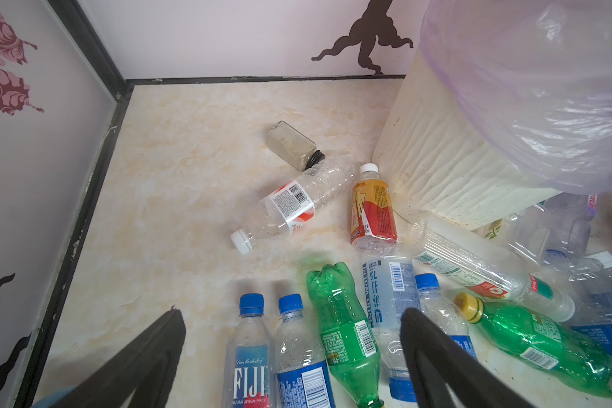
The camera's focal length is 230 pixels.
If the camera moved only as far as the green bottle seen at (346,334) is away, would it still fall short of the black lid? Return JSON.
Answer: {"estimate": "yes"}
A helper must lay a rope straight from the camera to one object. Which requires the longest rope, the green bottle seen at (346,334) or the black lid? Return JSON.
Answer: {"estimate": "the black lid"}
